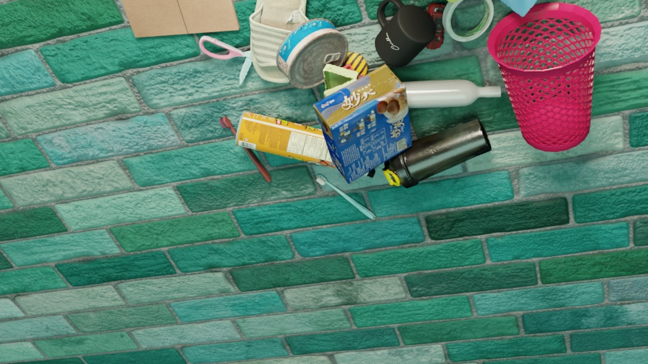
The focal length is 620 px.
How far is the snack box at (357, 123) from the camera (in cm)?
115.6
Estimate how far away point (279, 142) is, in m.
1.237
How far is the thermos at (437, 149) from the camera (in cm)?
125.9
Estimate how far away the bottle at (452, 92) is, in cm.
119.0
